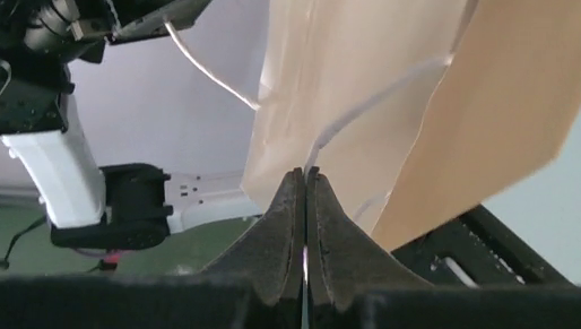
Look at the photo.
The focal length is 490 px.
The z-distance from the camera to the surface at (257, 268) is 7.9 cm.
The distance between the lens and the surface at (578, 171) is 50.0 cm.
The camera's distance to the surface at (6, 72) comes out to 37.4 cm.
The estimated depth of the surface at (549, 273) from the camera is 53.3 cm.
